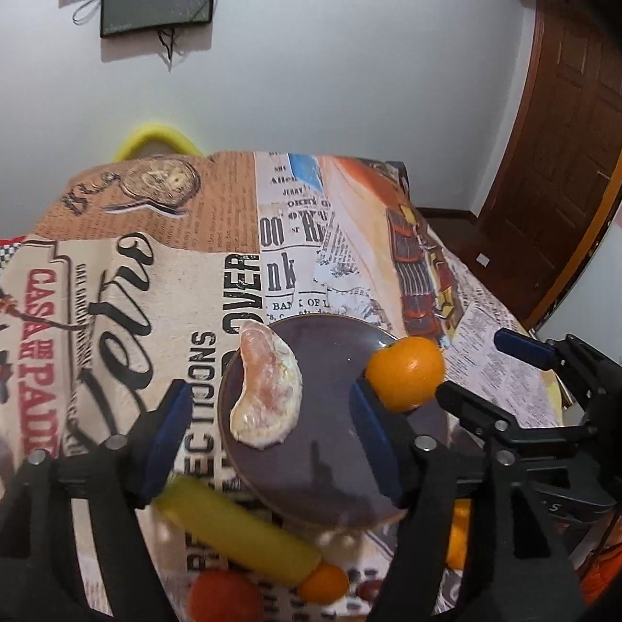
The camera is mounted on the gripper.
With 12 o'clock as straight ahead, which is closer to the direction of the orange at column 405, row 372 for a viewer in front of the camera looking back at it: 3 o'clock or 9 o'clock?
9 o'clock
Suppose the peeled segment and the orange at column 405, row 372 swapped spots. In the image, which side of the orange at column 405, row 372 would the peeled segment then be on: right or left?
Right
